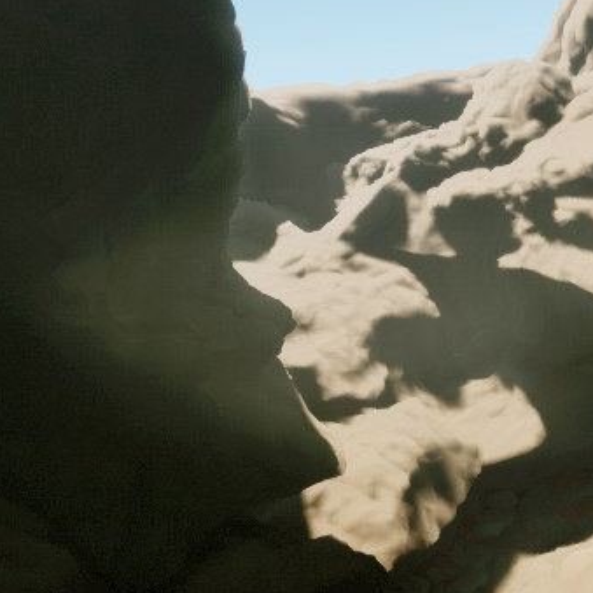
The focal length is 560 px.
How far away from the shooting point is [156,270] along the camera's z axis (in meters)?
22.5

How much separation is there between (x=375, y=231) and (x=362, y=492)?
25085mm

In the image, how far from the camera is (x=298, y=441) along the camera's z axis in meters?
21.8

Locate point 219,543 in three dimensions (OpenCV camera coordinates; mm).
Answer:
(-2309, 7909, 18681)

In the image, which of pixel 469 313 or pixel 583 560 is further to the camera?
pixel 469 313

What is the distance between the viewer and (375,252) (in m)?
45.4

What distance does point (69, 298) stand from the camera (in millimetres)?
20154

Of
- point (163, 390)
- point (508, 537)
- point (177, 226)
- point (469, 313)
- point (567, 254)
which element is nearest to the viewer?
point (163, 390)

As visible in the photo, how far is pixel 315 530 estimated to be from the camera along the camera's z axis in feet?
83.7

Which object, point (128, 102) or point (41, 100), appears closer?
point (41, 100)

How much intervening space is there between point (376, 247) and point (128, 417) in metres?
30.6

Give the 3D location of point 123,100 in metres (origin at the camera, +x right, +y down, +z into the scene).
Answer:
(-5.80, -6.81, 20.56)

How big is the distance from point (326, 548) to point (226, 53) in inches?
737

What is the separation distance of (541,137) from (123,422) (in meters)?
37.9

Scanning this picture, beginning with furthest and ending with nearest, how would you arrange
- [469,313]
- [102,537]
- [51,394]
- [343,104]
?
1. [343,104]
2. [469,313]
3. [51,394]
4. [102,537]

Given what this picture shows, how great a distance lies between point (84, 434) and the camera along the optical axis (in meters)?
18.0

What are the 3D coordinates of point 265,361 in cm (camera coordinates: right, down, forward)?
(-112, 267, 2365)

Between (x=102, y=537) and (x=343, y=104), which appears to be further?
(x=343, y=104)

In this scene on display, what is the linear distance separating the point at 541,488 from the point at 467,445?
19.2 ft

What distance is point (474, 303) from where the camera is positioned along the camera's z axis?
42.4 m

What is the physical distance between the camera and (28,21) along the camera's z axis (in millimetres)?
19558

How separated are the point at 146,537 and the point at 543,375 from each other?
28538mm

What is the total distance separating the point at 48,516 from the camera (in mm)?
16963
